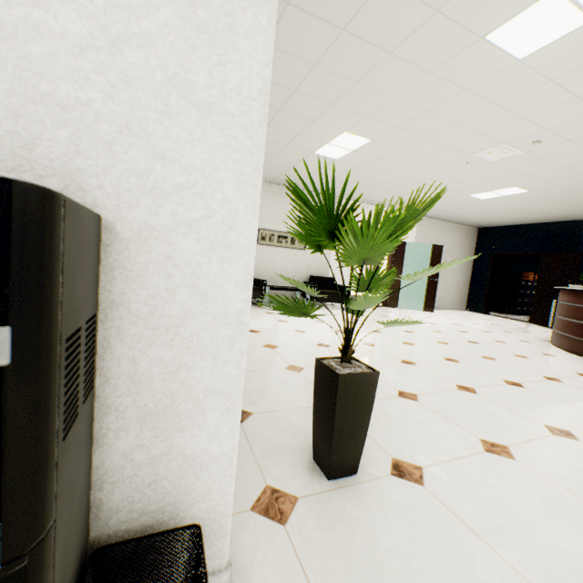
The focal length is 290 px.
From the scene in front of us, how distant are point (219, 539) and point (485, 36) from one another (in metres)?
3.64

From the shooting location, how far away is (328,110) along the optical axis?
3684 mm

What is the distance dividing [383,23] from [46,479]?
10.7ft

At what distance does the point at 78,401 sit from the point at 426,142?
5.03m

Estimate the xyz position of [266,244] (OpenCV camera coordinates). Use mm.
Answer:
(-638, -1196, 7430)

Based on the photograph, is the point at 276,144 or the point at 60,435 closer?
the point at 60,435

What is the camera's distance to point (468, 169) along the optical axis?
203 inches

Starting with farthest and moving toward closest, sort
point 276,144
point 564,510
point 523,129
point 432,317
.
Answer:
point 432,317, point 276,144, point 523,129, point 564,510

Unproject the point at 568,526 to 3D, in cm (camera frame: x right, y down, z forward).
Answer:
(124, 105, 130)

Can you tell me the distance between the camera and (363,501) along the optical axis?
1.32m

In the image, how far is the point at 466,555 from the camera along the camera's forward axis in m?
1.11

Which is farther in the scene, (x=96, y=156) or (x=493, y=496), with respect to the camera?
(x=493, y=496)

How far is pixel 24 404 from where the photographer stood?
1.26ft

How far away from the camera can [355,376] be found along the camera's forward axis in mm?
1375

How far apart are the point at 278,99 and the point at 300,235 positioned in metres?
2.81

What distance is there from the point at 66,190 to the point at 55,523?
0.63 metres

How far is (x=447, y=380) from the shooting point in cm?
304

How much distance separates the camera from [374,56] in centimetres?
268

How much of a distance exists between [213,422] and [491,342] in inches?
233

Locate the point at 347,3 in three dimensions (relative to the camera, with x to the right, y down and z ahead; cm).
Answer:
(42, -215, 217)

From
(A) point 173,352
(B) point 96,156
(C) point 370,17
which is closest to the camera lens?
(B) point 96,156

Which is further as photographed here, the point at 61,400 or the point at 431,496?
the point at 431,496

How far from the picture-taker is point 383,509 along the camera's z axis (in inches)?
50.7
